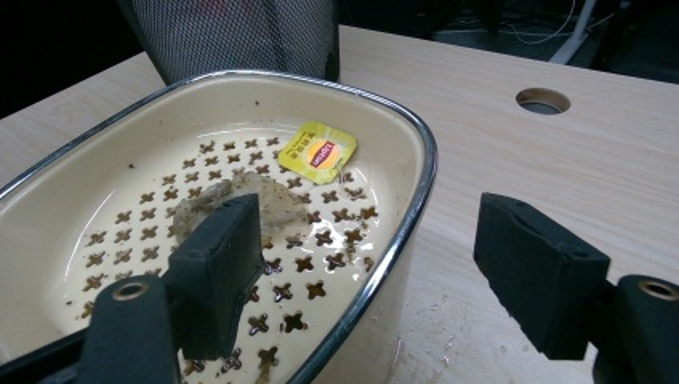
[request] What's the front-to-back distance from the wet tea bag at pixel x=281, y=205 to the spot at x=490, y=154, relative to the camera?
[reply] 16.7 cm
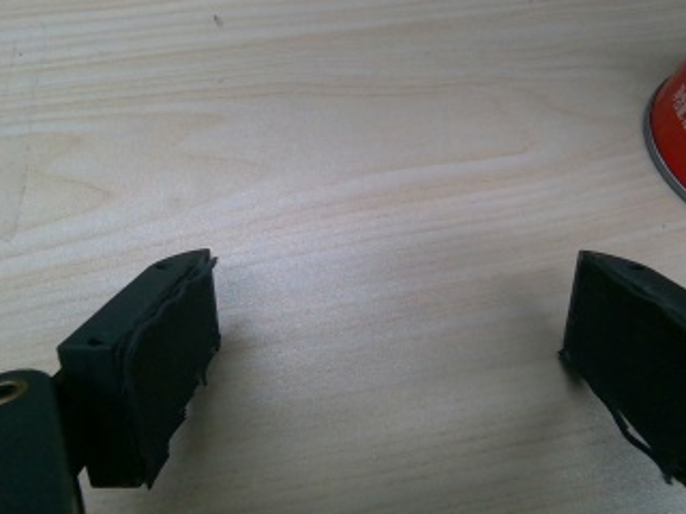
[request] What's the front-to-back distance from the spot at x=97, y=225 to the spot at x=644, y=65, relative to the camera?
[reply] 3.1 cm
